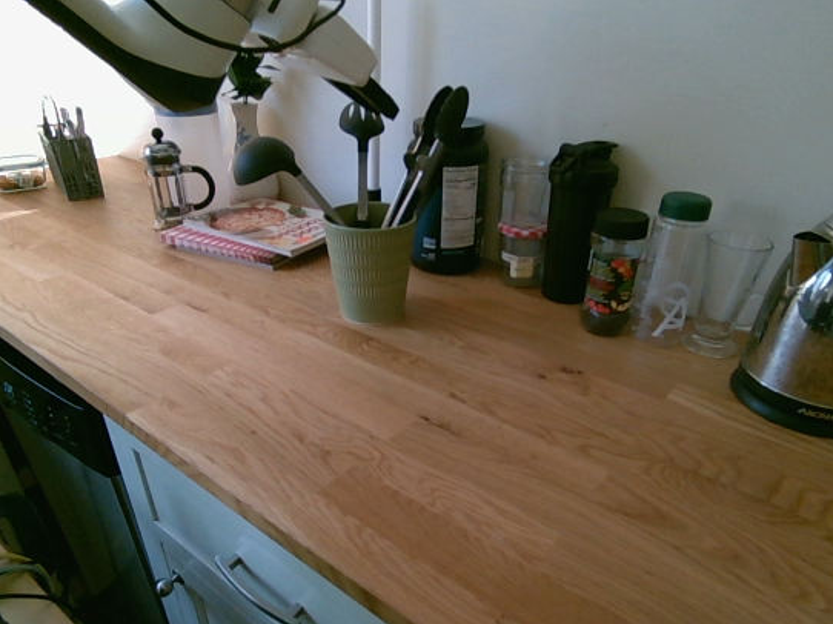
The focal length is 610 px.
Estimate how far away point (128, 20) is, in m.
0.49
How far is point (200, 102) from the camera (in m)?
0.55
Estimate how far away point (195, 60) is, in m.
0.53
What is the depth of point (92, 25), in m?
0.47
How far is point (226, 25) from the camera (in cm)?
52.6
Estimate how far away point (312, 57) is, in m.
0.61
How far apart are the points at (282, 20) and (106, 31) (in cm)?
18.2
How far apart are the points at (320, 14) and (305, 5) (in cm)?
1.9
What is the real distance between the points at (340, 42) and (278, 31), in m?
0.06
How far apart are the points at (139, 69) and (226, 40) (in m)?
0.08
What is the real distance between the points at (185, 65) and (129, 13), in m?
0.06
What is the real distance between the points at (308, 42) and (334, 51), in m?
0.03
